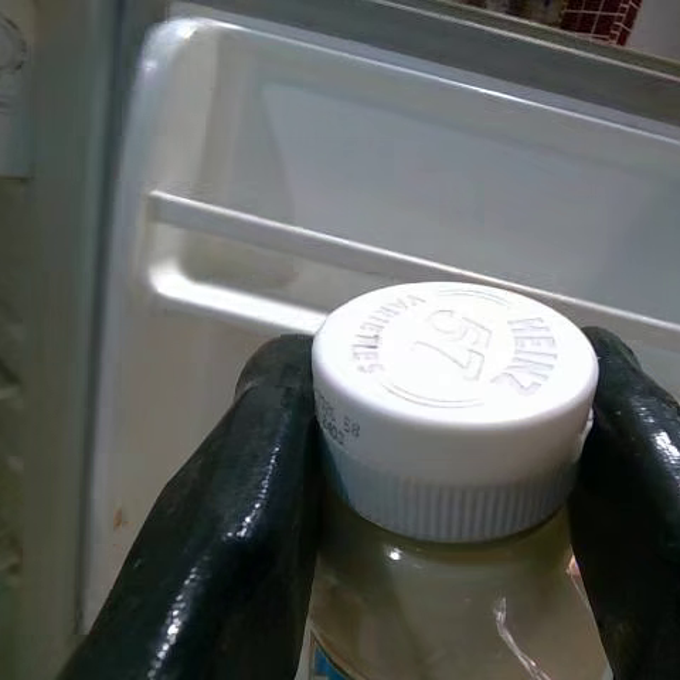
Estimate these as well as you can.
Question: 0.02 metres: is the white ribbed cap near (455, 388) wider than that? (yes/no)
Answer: yes

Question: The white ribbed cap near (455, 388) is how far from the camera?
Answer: 6.6 centimetres

